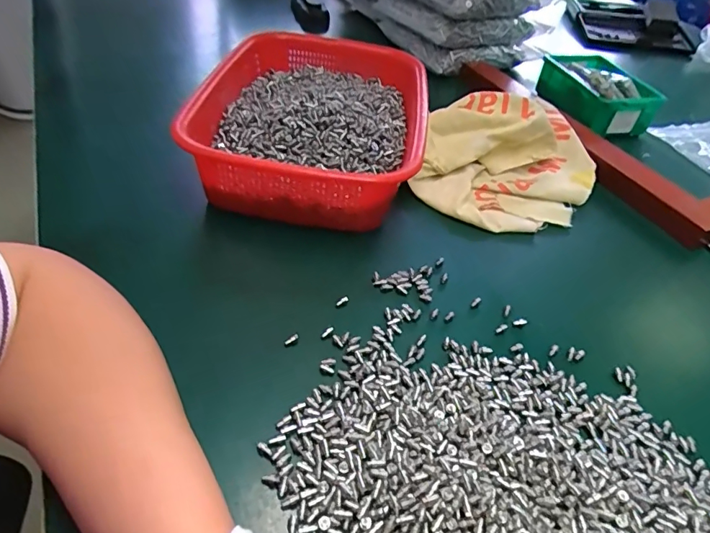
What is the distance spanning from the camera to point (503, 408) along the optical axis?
30.5 centimetres

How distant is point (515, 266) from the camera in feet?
1.37

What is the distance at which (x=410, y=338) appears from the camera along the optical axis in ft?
1.12

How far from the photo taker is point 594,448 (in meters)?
0.29

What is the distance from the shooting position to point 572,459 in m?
0.28

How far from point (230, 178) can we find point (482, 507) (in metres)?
0.29

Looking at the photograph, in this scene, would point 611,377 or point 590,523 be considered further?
point 611,377

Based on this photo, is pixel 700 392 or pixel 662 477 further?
pixel 700 392

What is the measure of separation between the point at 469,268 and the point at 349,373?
152 mm

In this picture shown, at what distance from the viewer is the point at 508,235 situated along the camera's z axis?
447mm

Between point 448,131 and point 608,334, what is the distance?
0.834 ft

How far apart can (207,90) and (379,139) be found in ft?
0.55

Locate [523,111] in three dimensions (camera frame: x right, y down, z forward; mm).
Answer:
(176, -163, 498)

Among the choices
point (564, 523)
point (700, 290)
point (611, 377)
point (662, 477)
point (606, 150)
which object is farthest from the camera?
point (606, 150)

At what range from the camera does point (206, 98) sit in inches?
17.24

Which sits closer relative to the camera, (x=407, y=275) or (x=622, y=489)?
(x=622, y=489)

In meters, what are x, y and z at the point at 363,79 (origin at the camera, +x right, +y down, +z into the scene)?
(0.010, -0.220, 0.560)

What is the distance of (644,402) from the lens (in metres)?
0.32

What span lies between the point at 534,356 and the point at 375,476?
15.2 cm

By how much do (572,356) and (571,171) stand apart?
255 millimetres

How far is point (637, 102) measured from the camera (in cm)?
58.5

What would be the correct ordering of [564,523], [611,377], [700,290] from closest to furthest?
1. [564,523]
2. [611,377]
3. [700,290]

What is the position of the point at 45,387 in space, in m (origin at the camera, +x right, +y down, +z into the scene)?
(-0.144, 0.057, 0.221)
